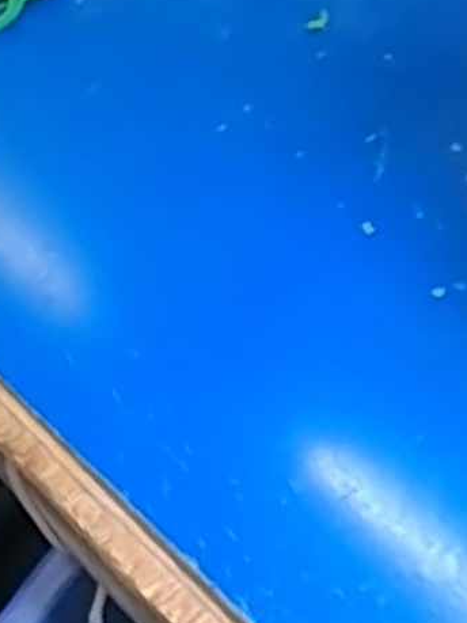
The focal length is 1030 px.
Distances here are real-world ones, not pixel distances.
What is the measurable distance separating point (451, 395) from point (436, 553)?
4.4 centimetres

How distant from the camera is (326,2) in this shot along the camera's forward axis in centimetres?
38.9

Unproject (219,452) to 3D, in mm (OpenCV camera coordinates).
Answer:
(-4, 34, 258)

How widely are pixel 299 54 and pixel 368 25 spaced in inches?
1.24

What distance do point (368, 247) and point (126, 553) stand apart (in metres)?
0.114

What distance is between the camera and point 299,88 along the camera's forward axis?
0.354 metres

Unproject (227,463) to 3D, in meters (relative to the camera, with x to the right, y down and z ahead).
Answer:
(-0.002, 0.037, 0.257)

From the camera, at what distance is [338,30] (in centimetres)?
37.6

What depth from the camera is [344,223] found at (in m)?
0.310

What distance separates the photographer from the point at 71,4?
38.8 centimetres

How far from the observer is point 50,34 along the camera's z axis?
0.378 m

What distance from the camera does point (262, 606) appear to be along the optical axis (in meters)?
0.237

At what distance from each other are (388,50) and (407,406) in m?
0.156

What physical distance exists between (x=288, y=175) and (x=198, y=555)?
0.426 feet

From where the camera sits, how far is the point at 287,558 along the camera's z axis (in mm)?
243

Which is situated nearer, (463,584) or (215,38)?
(463,584)

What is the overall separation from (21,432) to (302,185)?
117mm

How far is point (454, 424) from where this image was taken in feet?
0.872

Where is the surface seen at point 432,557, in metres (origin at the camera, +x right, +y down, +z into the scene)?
(0.045, 0.055, 0.244)
